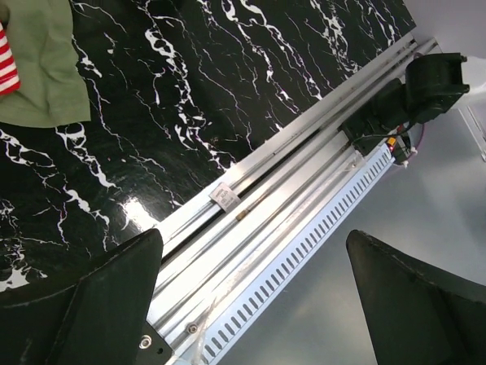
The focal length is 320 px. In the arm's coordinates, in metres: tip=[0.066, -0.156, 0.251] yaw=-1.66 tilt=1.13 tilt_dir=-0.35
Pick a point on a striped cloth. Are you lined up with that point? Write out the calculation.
Striped cloth: at (10, 81)
Going straight down, the gripper lands at: (156, 252)
Gap right in the image ≈ -0.147 m
Gap up in the image ≈ 0.147 m
Image right, in the arm's axes = (cos(yaw), sin(yaw)) = (cos(-1.66), sin(-1.66)) = (-0.089, -0.996)
Image up, in the arm's axes = (-sin(yaw), cos(yaw)) = (0.996, -0.089)
Move = gap right · image right + gap up · image up = -0.147 · (-0.089, -0.996) + 0.147 · (0.996, -0.089) = (0.159, 0.133) m
Target = tip + move = (0.066, -0.156) + (0.159, 0.133) = (0.225, -0.023) m
Distance to move = √(0.159² + 0.133²) = 0.207 m
Lined up (within 0.02 m)? 0.207 ≥ 0.02, so no
